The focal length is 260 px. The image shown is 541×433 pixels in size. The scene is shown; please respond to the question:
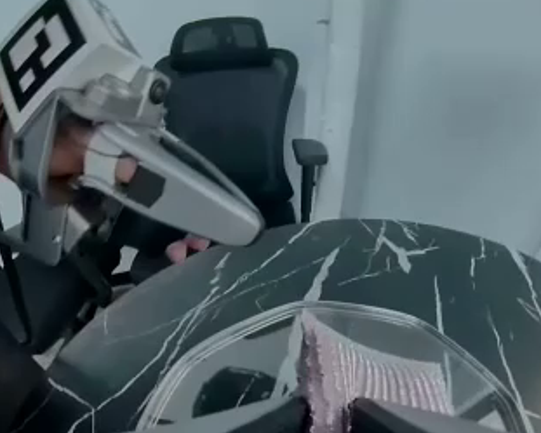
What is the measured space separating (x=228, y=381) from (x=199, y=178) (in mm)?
162

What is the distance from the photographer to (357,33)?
0.590 meters

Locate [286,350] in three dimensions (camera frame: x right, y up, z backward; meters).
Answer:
(0.010, -0.120, -0.216)

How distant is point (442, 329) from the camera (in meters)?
0.212

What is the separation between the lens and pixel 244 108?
957 mm

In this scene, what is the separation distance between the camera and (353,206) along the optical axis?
0.998 metres

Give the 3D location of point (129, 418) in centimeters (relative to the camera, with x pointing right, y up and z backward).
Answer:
(-12.4, -15.3, -16.9)

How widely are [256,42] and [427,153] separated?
2.181ft

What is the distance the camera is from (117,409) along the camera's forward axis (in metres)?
0.175

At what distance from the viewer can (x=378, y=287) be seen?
27.8 centimetres

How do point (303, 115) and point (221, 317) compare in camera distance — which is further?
point (303, 115)

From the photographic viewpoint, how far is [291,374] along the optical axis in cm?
19.4

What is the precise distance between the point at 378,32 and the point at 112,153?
95.8 centimetres

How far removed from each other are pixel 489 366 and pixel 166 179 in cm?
30.2

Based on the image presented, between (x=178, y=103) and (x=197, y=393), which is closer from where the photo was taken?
(x=197, y=393)

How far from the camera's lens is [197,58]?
0.877 metres

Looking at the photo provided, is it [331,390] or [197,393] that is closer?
[331,390]
